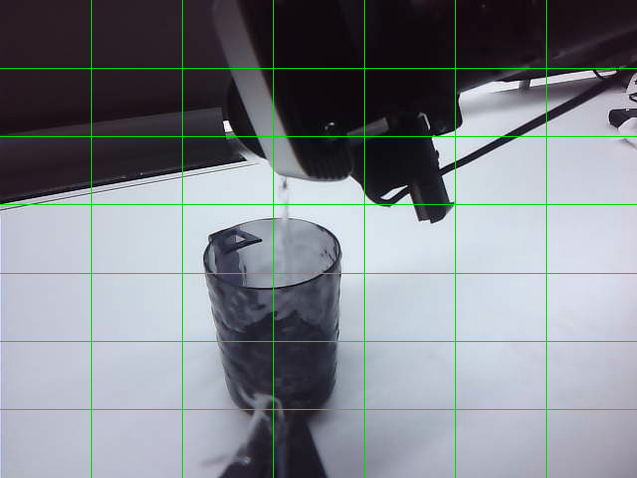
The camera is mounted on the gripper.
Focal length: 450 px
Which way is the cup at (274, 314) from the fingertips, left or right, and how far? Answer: 1.9 centimeters left
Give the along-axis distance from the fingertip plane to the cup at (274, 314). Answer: Approximately 11.7 centimeters
